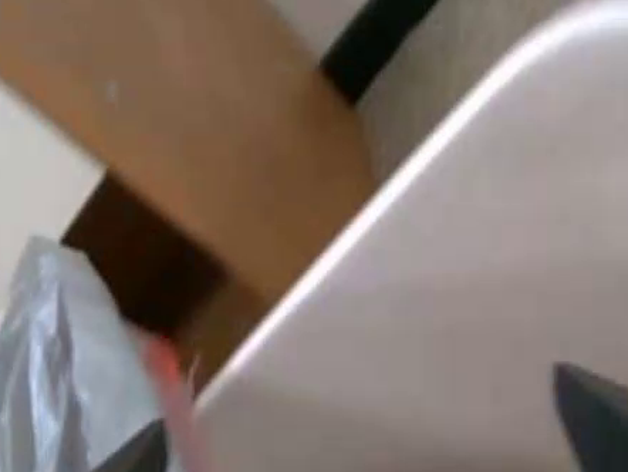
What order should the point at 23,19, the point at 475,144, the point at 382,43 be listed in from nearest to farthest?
the point at 475,144 → the point at 23,19 → the point at 382,43

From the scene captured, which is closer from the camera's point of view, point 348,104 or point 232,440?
point 232,440

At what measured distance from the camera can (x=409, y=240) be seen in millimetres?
193

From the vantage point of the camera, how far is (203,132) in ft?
1.44

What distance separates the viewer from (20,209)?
36.0 cm

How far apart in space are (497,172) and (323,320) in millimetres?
59

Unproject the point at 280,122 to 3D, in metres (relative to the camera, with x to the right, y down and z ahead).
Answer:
(-0.026, -0.065, 0.549)

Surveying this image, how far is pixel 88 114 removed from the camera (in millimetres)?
351

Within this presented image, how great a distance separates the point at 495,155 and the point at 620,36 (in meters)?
0.04

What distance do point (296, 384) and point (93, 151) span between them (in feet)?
0.61

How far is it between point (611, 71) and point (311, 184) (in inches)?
14.95

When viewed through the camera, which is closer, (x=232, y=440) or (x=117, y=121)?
(x=232, y=440)

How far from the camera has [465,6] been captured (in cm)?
66.4

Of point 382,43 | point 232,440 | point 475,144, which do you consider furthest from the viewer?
point 382,43

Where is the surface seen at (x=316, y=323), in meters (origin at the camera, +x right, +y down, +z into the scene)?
(0.001, 0.020, 0.205)

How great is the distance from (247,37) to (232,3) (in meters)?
0.03

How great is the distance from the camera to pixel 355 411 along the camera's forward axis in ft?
0.76

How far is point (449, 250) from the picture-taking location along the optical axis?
19.7 cm

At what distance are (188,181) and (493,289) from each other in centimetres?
22.4

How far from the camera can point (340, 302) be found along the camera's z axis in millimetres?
202

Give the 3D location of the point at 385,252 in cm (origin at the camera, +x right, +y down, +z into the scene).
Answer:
(2.0, 0.4, 19.5)

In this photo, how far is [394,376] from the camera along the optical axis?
0.23 m

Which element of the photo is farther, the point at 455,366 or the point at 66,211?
the point at 66,211
